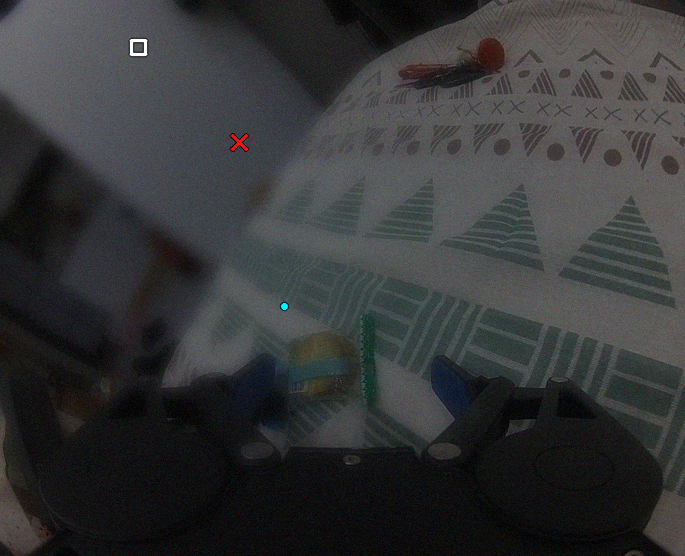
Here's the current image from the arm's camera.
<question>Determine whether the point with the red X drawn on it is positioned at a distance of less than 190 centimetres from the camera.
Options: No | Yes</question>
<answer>Yes</answer>
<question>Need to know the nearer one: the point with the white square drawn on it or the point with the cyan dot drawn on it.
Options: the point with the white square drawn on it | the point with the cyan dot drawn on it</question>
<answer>the point with the cyan dot drawn on it</answer>
